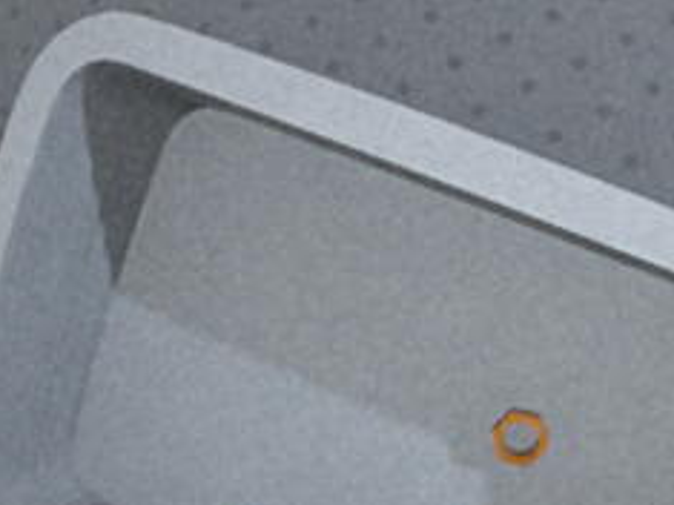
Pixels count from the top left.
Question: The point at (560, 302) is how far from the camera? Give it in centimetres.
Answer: ~13.2 cm

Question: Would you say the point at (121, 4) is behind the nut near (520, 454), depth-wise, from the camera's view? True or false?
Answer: true

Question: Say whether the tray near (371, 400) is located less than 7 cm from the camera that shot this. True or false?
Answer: false

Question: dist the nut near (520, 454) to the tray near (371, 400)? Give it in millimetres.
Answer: ~30 mm

